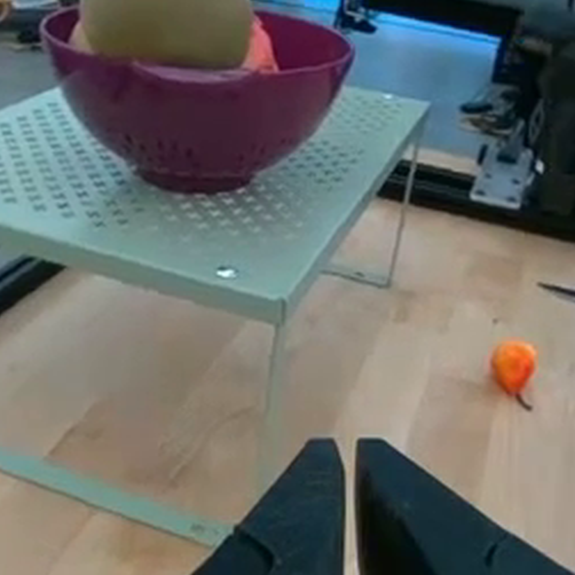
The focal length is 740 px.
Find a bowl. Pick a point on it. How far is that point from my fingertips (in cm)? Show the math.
Where the fingertips would meet: at (342, 464), depth ≈ 11.0 cm
Bowl: at (200, 124), depth ≈ 31.5 cm
Ahead = object depth - fingertip depth = 31.5 - 11.0 = 20.5 cm
Right of the fingertips ≈ -4.1 cm
Down from the fingertips ≈ -10.8 cm
Distance = √(ahead² + right² + down²) = √(20.5² + (-4.1)² + (-10.8)²) = 23.5 cm
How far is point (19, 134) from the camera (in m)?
0.418
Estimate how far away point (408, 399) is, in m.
0.499
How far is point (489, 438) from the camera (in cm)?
47.4
